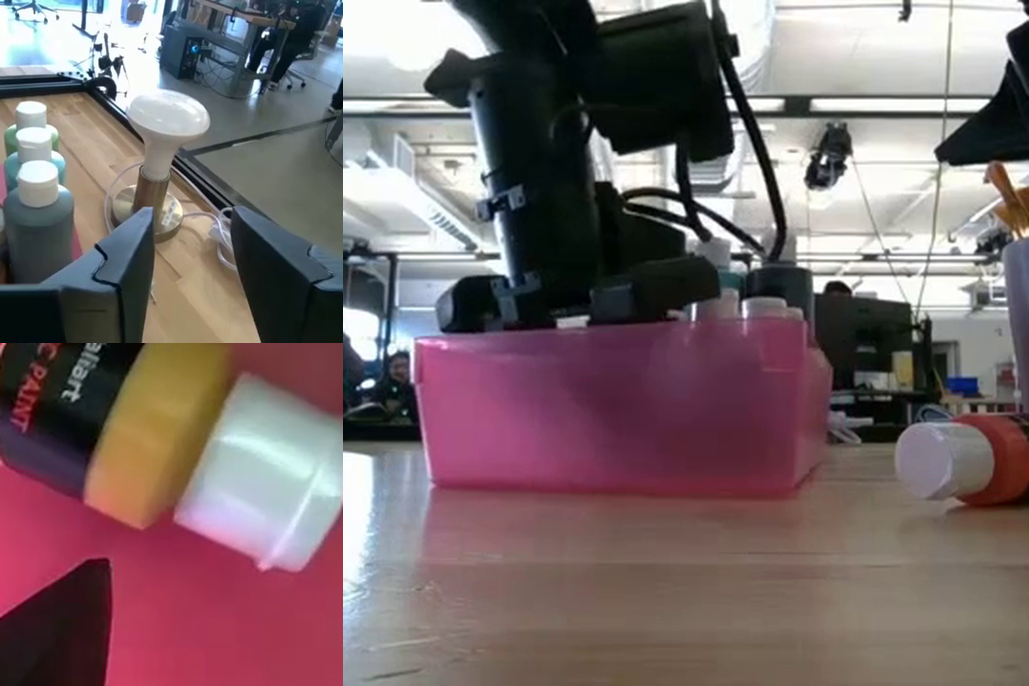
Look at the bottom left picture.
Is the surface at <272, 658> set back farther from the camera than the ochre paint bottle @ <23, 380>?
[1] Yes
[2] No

[1]

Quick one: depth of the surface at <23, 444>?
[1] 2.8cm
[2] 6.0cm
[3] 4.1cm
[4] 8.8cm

[4]

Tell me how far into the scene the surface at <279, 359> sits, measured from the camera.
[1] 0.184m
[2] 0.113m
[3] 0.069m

[2]

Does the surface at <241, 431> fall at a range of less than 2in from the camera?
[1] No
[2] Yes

[1]

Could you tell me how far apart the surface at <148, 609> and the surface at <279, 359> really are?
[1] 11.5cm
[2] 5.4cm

[2]

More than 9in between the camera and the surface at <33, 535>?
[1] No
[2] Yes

[1]

